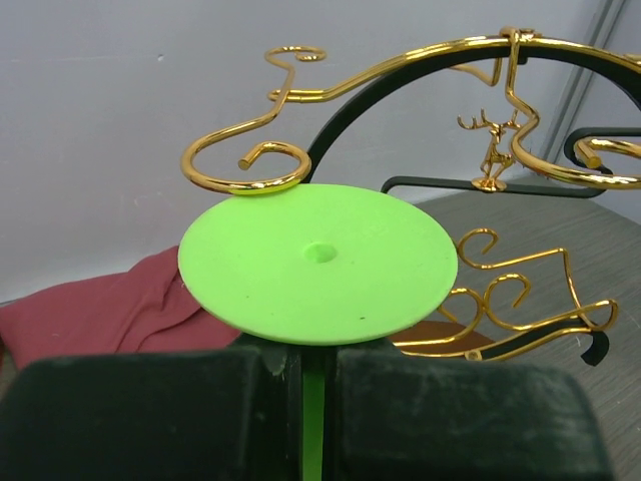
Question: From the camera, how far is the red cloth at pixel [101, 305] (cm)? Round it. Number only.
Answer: 38

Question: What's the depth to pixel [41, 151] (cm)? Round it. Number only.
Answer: 38

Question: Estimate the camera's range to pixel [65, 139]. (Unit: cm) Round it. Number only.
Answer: 38

